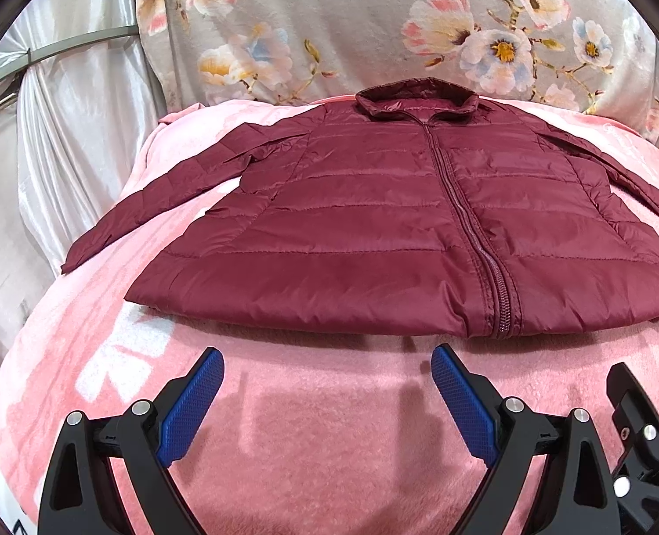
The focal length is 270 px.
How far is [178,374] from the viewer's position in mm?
143

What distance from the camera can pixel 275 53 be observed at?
509mm

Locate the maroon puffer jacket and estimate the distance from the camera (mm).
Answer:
[371,227], 176 mm

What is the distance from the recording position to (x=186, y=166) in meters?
0.423

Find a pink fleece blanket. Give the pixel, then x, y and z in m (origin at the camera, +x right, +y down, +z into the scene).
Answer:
(309,441), at (-0.009, 0.080, 0.107)

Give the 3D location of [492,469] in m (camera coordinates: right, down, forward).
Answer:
(0.039, 0.048, 0.042)

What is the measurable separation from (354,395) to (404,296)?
0.054 m

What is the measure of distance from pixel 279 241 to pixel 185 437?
0.451ft

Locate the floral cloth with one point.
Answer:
(371, 29)

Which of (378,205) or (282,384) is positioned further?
(378,205)

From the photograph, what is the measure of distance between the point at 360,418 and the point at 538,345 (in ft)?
0.349

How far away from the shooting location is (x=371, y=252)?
0.502 feet

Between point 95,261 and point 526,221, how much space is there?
0.509 meters

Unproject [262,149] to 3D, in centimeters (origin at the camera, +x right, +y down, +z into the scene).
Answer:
(-10.3, -18.6, 38.8)

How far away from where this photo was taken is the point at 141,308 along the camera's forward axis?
0.196 m

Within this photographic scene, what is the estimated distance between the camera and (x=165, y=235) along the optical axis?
27.8 centimetres

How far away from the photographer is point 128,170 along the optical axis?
1.622 feet

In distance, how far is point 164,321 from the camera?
17.9 cm

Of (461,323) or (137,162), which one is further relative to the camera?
(137,162)

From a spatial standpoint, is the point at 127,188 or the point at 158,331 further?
the point at 127,188
